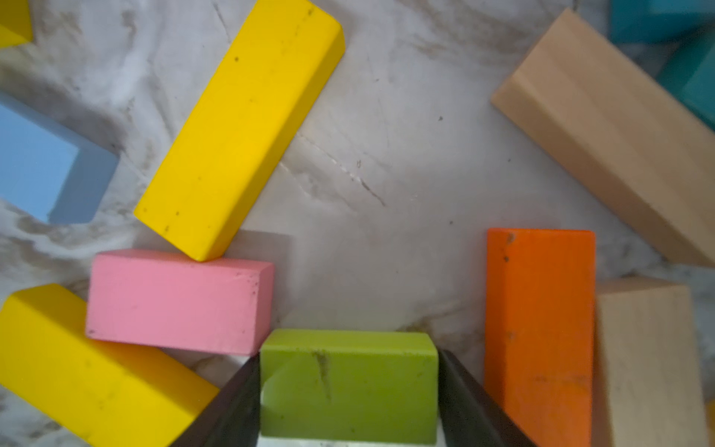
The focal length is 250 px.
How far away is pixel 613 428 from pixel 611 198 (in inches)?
2.79

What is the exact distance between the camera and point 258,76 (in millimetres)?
84

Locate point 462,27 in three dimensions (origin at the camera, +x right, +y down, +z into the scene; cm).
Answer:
(4.2, -6.9, 9.6)

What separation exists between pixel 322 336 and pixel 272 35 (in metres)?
0.098

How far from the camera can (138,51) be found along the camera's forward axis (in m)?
0.101

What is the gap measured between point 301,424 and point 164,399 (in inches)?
1.92

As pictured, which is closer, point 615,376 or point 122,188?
point 615,376

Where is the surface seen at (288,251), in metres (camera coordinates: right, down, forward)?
(-0.025, 0.011, 0.099)

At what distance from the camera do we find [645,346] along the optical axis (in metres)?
0.080

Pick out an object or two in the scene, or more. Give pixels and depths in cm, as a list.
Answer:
- green block [348,387]: 8.1 cm
- pink block [178,301]: 8.6 cm

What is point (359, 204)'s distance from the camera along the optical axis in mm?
98

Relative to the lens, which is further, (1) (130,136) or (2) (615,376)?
(1) (130,136)

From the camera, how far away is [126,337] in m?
0.088

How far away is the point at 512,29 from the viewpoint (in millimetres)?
95

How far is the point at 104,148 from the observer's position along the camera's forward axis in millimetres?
101

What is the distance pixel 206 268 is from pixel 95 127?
0.249 ft

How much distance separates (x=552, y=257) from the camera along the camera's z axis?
3.20 inches
